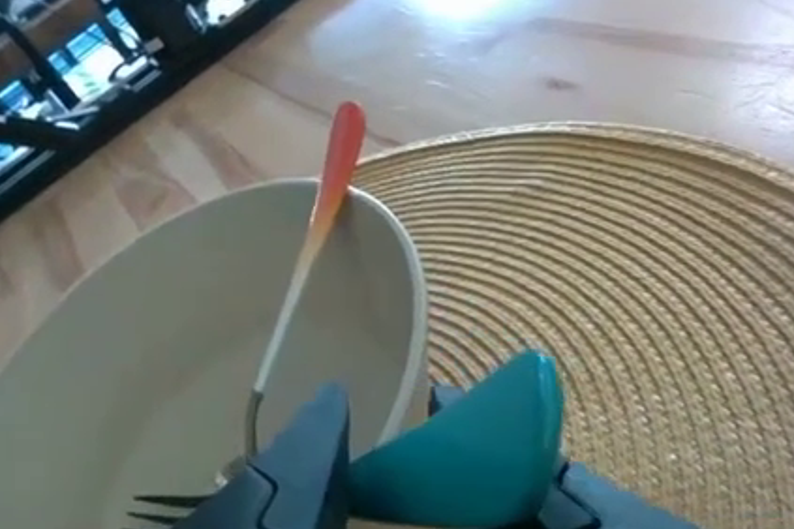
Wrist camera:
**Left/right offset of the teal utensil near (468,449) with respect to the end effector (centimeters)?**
0.4 cm right

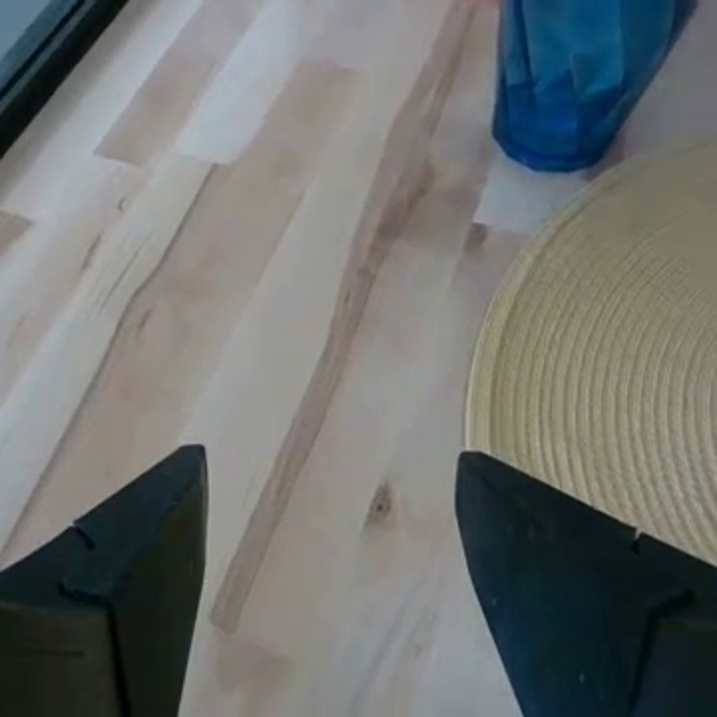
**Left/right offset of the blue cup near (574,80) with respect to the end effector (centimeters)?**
12.2 cm right

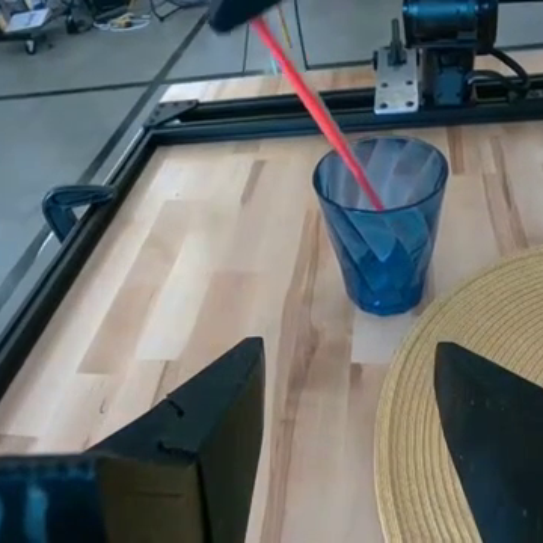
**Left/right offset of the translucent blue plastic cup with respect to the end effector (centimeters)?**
3.3 cm right

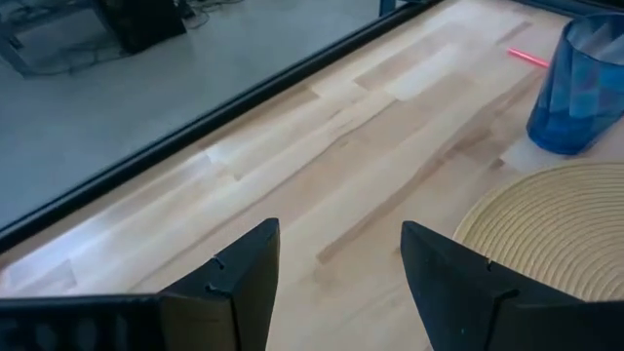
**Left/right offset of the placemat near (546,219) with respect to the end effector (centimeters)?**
20.7 cm right

